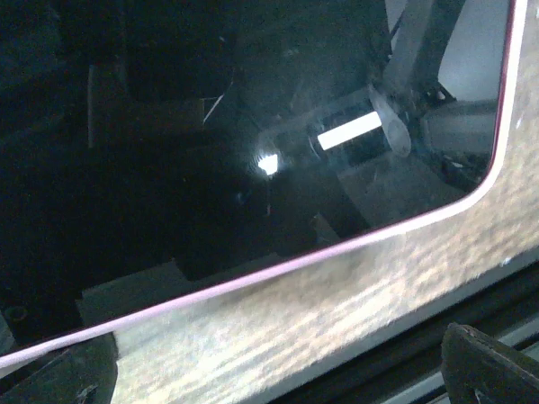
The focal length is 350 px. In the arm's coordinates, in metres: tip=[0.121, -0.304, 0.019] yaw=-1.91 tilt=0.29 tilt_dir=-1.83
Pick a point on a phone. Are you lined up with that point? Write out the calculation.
Phone: pixel (187, 152)
Spot straight below the gripper: (263, 312)
Offset right in the image ≈ -0.017 m
Offset up in the image ≈ 0.052 m
Image right, in the arm's axes = (cos(yaw), sin(yaw)) = (cos(-1.91), sin(-1.91)) = (-0.333, -0.943)
Image up, in the arm's axes = (-sin(yaw), cos(yaw)) = (0.943, -0.333)
Move = offset right × image right + offset up × image up = -0.017 × (-0.333, -0.943) + 0.052 × (0.943, -0.333) = (0.055, -0.001) m
Goal = tip + move = (0.121, -0.304) + (0.055, -0.001) = (0.176, -0.305) m
Length of the move = √(0.055² + (-0.001)²) = 0.055 m
Lined up (within 0.02 m)? 0.055 ≥ 0.02, so no
